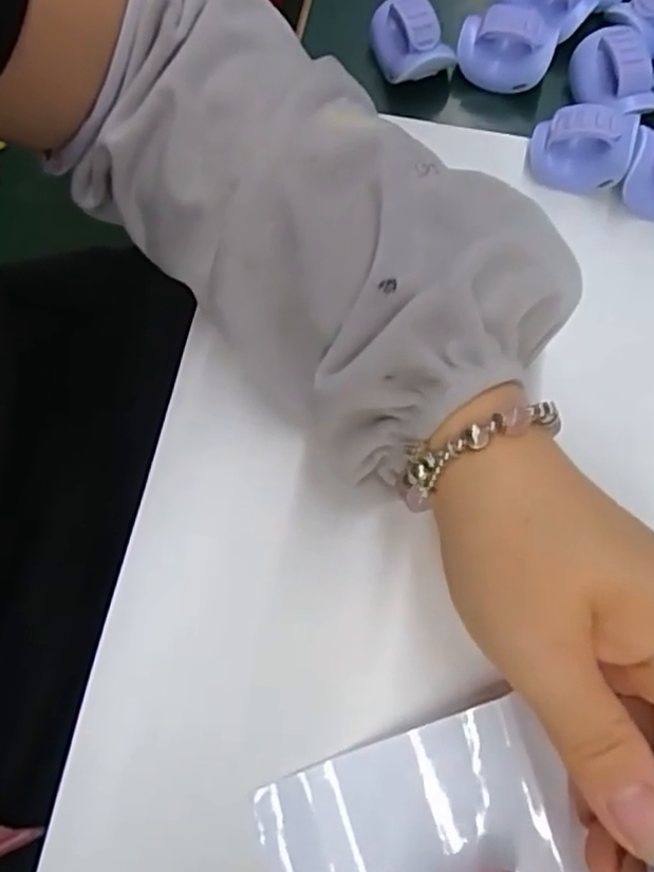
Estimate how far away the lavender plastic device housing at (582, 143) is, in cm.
28.6
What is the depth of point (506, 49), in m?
0.29
